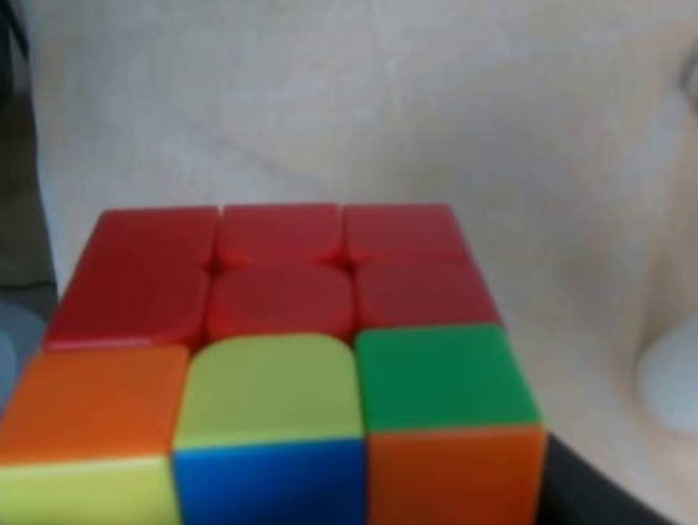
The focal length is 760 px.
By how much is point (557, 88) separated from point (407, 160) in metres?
0.085

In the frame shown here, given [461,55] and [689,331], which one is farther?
[461,55]

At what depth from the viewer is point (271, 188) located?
0.397 m

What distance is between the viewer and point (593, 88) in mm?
393

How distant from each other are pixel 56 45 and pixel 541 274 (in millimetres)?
290

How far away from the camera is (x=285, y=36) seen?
0.412 metres

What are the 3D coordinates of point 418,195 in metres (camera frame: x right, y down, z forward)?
(0.036, -0.034, 0.392)

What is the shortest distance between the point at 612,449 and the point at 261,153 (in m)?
0.228

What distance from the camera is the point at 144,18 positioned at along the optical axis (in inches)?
16.62

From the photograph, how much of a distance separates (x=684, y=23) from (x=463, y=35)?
114 mm

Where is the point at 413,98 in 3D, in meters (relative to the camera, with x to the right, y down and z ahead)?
(0.034, -0.085, 0.399)

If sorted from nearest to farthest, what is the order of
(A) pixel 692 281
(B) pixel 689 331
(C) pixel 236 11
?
(B) pixel 689 331
(A) pixel 692 281
(C) pixel 236 11

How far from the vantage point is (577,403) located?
0.371 m

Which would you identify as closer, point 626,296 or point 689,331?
point 689,331

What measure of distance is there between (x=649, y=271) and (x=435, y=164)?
0.387ft

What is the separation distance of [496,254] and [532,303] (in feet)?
0.101

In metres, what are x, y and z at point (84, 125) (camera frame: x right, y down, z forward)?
(-0.141, -0.073, 0.416)

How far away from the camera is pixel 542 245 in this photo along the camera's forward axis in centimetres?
38.9

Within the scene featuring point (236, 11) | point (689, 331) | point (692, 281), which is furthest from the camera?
point (236, 11)

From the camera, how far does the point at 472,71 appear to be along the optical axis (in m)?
0.400

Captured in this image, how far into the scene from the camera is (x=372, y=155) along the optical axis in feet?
1.300

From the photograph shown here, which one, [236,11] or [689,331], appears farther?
[236,11]

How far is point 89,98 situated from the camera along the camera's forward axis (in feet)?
1.370
